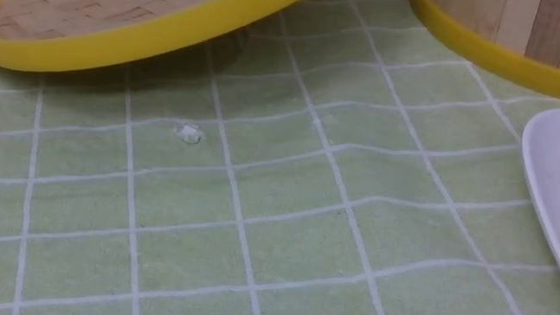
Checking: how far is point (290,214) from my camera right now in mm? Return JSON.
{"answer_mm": 347}

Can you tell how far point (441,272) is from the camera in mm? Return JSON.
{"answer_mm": 323}

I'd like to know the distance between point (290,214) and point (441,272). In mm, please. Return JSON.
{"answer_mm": 68}

